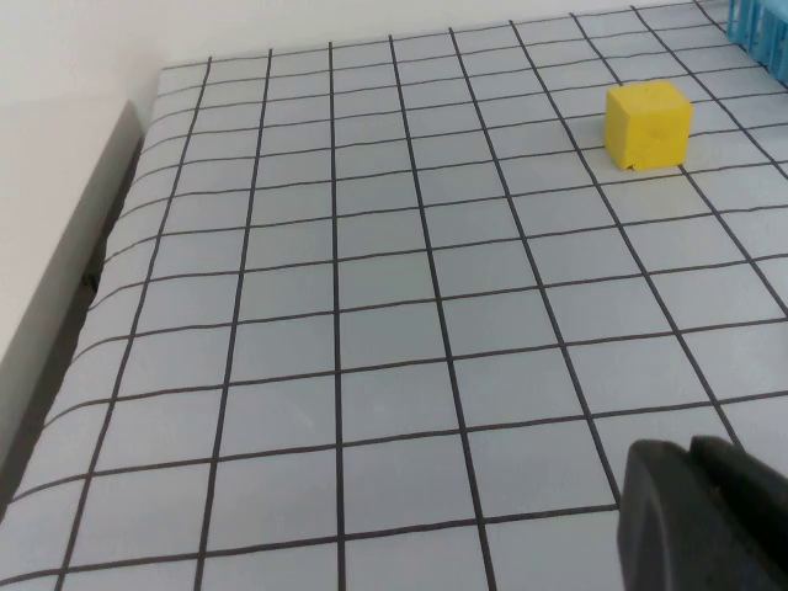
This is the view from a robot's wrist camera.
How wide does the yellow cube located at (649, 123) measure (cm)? About 4.8 centimetres, judging by the image.
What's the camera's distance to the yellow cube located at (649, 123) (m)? It's roughly 0.424 metres from the lens.
